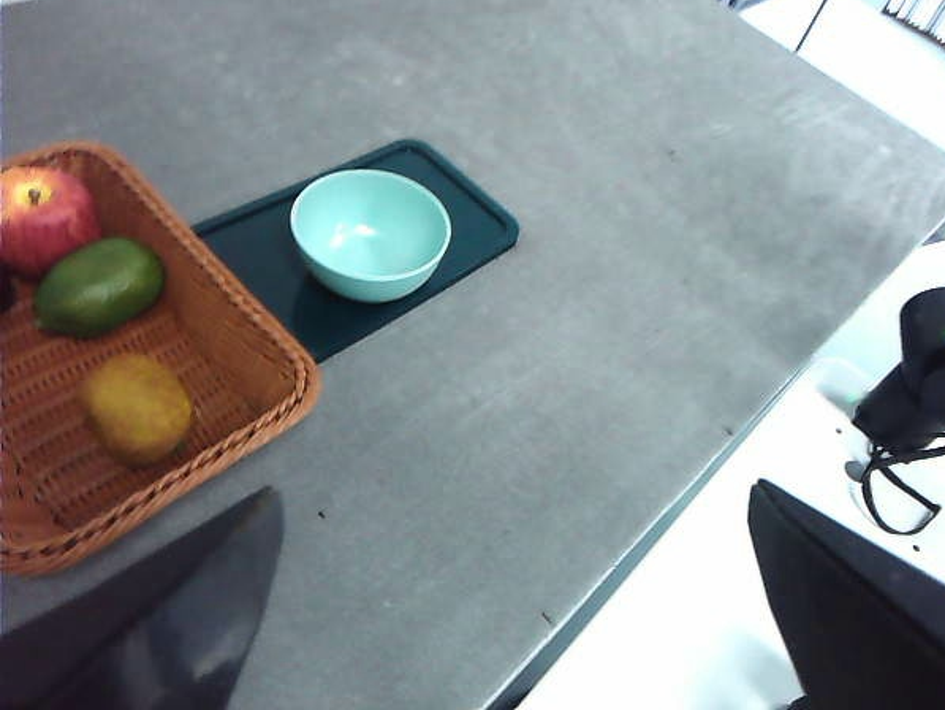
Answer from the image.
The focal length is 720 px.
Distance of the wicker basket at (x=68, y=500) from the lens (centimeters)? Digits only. 43.1
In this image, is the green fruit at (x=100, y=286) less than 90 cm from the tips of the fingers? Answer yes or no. yes
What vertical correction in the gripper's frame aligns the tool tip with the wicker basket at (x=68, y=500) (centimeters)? down: 17.4
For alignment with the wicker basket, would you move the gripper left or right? left
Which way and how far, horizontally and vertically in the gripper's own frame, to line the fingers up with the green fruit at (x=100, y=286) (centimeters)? left: 27.3 and down: 6.7
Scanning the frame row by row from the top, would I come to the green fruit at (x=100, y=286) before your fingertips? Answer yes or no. yes
